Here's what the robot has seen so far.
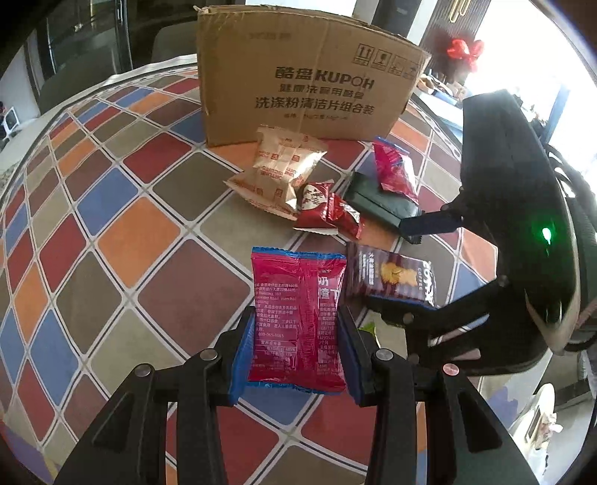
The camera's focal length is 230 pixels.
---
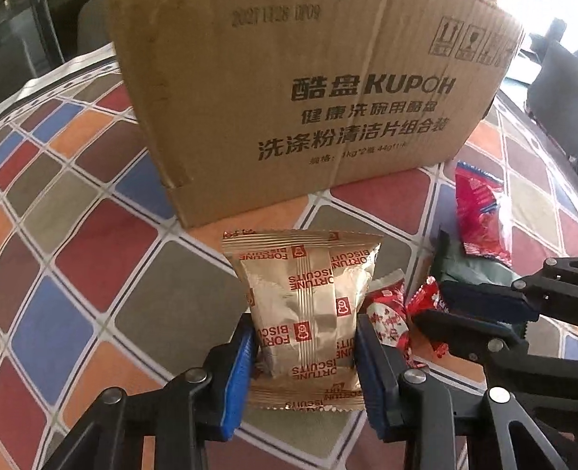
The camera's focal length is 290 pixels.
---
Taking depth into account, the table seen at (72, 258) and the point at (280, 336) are 6.6 inches apart.
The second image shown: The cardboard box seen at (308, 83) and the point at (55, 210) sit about 8.8 inches from each other.
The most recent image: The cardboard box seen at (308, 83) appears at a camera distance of 4.5 inches.
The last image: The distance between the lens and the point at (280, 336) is 3.9 inches.
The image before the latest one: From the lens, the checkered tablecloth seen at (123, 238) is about 6.3 inches away.
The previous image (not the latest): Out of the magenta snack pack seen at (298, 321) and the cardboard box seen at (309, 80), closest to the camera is the magenta snack pack.
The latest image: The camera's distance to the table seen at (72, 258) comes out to 6.5 inches.
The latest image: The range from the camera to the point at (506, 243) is 6.4 inches.
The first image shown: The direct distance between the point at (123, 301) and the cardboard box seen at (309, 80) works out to 9.8 inches.
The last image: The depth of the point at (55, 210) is 7.4 inches.
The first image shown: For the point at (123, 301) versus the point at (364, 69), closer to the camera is the point at (123, 301).
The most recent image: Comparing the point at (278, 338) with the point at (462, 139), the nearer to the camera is the point at (278, 338).
